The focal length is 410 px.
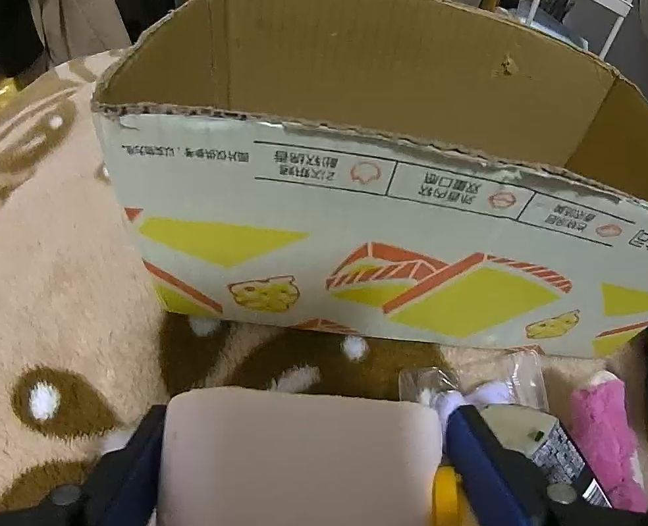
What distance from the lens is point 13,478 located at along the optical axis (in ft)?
0.414

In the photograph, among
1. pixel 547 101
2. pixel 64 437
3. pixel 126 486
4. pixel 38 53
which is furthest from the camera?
pixel 38 53

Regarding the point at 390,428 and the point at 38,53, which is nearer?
the point at 390,428

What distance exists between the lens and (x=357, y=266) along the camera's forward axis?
139 millimetres

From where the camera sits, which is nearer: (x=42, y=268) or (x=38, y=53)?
(x=42, y=268)

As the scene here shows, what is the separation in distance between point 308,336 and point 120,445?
3.91 inches

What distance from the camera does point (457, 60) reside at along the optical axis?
0.671 ft

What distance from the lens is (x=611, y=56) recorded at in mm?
916

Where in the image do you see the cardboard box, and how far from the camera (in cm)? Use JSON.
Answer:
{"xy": [404, 241], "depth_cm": 12.5}

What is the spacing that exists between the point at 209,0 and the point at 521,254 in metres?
0.174

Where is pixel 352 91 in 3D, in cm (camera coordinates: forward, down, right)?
(22.9, -10.3, 1.7)

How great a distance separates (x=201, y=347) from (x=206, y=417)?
3.70 inches

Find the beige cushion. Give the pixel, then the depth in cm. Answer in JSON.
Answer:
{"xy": [296, 488], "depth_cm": 8.1}

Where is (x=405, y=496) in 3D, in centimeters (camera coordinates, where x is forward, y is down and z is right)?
(8.4, 5.5, 2.0)

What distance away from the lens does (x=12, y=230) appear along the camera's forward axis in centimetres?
20.5

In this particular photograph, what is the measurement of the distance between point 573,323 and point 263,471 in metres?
0.151

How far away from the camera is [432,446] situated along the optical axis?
9.4cm

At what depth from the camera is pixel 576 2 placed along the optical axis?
27.51 inches

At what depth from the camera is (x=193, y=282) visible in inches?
6.15
